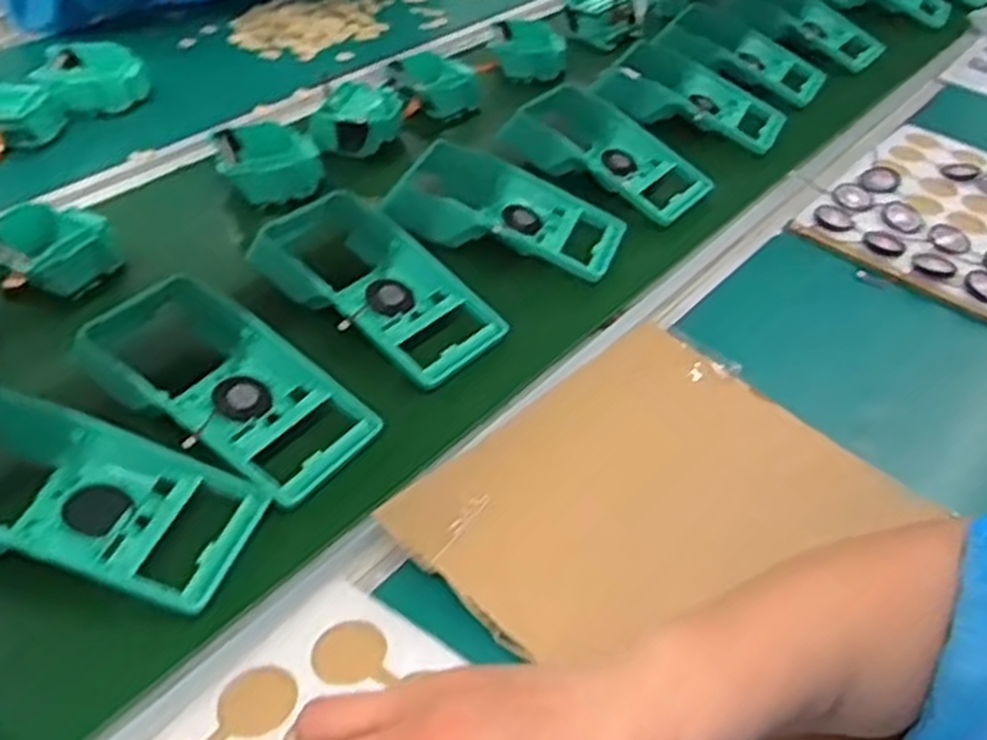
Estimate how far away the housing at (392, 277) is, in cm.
62.1
